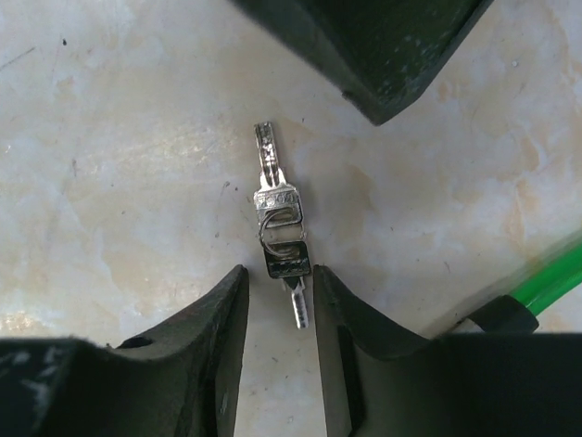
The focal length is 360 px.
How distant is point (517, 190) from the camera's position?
14.9cm

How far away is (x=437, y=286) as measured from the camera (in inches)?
6.18

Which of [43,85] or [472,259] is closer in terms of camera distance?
[43,85]

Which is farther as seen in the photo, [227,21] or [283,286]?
[283,286]

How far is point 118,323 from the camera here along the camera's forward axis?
0.155 m

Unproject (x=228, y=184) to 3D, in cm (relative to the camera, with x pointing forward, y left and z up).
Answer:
(14.3, 2.5, 1.3)

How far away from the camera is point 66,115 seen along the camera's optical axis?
0.135 metres

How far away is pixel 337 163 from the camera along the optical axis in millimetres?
143

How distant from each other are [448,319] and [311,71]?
4.73 inches

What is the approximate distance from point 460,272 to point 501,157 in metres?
0.050

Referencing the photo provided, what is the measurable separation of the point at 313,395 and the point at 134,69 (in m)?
0.156

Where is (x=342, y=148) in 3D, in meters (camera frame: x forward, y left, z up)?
(0.142, -0.020, 0.027)

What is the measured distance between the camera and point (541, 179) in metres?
0.148

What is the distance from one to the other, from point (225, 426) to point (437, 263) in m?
0.106

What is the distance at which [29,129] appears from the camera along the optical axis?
136mm

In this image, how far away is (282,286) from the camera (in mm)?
154

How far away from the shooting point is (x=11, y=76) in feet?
0.432

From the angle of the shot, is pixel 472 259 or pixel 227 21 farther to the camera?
pixel 472 259

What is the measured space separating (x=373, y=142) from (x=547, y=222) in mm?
83

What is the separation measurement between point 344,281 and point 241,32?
0.105 m

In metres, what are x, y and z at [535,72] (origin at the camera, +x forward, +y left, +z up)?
(0.139, -0.094, 0.056)
